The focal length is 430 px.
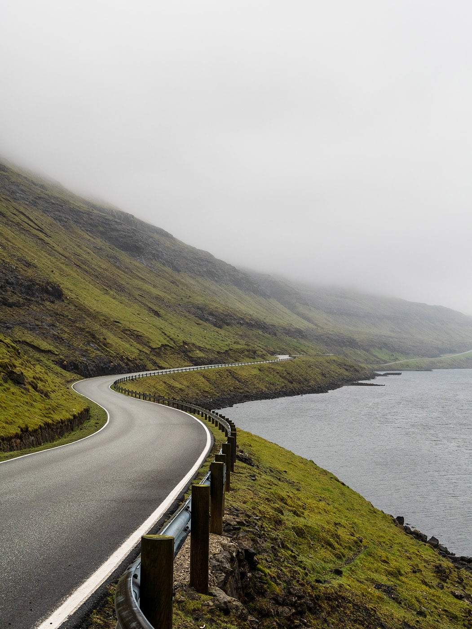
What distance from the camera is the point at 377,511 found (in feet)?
84.6

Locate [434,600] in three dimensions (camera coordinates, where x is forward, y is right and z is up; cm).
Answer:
(1485, 687, -991)

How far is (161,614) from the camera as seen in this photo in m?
4.20

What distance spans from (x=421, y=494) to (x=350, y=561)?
882 inches

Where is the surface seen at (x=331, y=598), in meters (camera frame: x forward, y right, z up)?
(10.55, 2.34, -6.98)

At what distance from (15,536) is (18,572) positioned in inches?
72.2

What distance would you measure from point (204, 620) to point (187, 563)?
1.63m

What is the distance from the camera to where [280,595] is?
9.12m

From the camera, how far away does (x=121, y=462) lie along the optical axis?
1645 centimetres

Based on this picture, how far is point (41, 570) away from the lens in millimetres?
6863

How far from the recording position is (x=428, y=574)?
17.7m

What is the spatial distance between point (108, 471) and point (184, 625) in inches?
386

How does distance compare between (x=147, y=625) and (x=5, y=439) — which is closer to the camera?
(x=147, y=625)

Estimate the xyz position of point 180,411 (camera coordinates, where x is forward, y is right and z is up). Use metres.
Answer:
(38.19, -4.95, -8.65)

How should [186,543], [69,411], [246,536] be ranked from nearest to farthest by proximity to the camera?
[186,543] → [246,536] → [69,411]

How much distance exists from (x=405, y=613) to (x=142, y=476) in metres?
8.87

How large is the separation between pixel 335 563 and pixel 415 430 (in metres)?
53.2

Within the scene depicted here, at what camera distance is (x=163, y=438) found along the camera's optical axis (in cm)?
2306

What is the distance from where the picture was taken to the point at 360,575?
13625 millimetres

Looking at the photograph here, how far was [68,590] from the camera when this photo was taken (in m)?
6.26

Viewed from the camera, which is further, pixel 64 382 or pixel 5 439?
pixel 64 382

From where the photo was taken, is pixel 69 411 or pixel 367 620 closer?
pixel 367 620

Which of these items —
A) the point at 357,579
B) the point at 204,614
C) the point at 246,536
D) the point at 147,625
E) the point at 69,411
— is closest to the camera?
the point at 147,625
